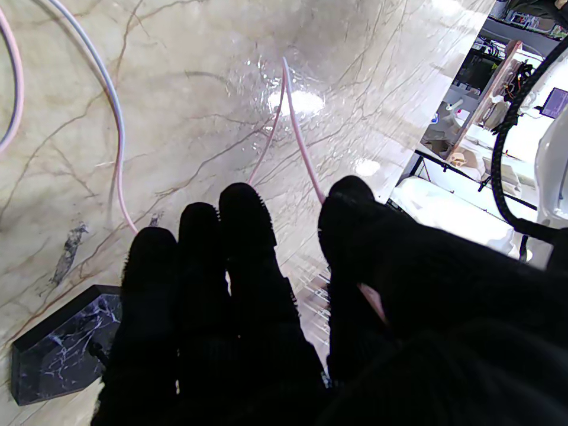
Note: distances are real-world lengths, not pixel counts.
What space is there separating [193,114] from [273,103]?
0.267 feet

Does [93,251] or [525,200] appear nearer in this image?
[93,251]

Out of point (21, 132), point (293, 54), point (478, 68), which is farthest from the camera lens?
point (478, 68)

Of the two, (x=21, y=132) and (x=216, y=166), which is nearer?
(x=21, y=132)

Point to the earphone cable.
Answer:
[298, 136]

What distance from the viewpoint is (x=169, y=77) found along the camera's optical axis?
0.572 feet

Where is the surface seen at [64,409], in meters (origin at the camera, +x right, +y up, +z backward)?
(-0.179, -0.160, -0.257)

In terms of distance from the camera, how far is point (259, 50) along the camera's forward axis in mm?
218

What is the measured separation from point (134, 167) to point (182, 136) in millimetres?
36

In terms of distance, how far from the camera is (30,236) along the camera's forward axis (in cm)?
15.9

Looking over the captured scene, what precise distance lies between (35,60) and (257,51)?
132mm

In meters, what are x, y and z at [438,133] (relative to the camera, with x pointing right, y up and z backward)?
(1.000, 0.515, -2.106)

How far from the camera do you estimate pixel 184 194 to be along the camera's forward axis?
0.768ft

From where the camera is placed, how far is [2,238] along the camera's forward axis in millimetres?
149

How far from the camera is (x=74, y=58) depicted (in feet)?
0.438

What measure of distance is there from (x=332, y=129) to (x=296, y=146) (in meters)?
0.071

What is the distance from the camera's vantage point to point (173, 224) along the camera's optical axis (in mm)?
243

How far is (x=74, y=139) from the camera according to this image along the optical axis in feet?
0.496
